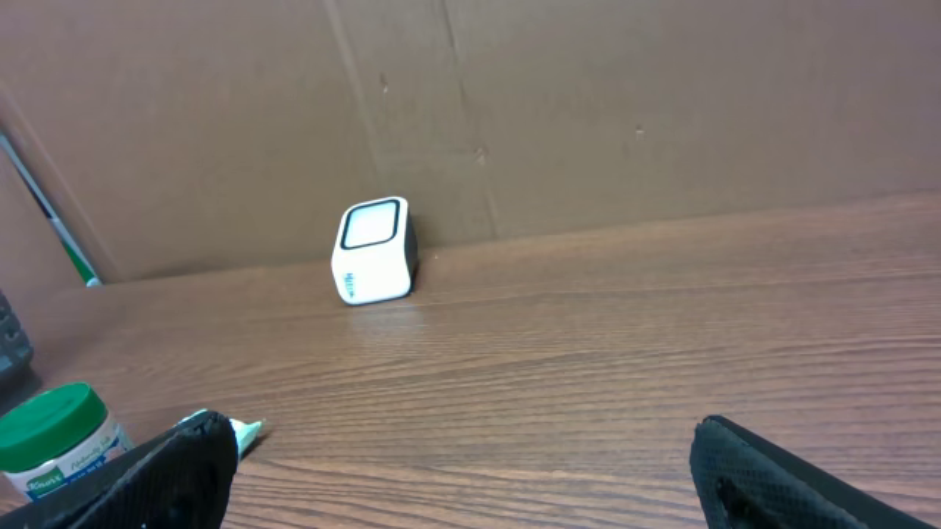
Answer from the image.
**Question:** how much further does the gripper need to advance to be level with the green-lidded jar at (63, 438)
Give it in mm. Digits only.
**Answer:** 175

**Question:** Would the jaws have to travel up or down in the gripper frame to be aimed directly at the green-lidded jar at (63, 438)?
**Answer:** down

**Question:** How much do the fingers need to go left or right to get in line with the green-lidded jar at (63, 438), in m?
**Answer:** left by 0.282

